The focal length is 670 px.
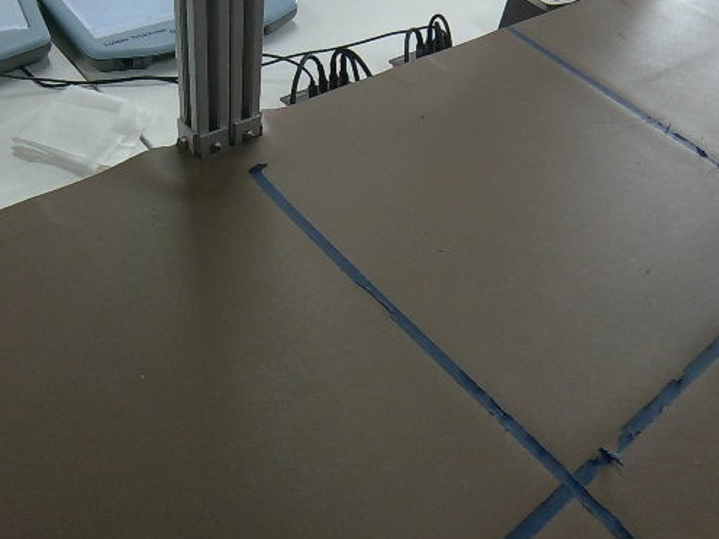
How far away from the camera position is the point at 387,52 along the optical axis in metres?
0.90

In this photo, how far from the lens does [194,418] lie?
0.41m

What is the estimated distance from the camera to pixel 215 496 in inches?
14.89

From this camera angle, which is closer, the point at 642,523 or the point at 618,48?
the point at 642,523

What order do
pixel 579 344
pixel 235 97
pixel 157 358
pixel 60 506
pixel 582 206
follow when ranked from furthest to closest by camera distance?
pixel 582 206 → pixel 235 97 → pixel 579 344 → pixel 157 358 → pixel 60 506

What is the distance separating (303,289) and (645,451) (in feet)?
0.83

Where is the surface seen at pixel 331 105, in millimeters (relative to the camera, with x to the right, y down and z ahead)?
(-27, -157, 645)

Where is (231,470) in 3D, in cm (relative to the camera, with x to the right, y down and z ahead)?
(-7.5, 11.7, 38.9)

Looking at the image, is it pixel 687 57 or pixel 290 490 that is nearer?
pixel 290 490

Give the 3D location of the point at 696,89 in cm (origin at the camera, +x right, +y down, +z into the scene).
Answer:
(37.7, -20.2, 76.8)

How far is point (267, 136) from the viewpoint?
597 mm

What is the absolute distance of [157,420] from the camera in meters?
0.40

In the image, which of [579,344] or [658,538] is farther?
[579,344]

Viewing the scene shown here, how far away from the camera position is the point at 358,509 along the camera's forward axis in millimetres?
386

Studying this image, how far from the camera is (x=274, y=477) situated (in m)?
0.39

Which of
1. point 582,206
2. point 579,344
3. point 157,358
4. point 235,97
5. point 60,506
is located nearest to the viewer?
point 60,506

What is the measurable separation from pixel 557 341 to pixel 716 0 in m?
0.71

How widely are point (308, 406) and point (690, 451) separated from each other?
0.822 ft

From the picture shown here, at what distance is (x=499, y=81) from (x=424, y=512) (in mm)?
483

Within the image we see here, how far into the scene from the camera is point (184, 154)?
560 mm

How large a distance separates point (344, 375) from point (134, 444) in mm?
137

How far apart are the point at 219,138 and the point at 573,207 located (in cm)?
31.0

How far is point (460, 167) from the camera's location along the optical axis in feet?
2.00
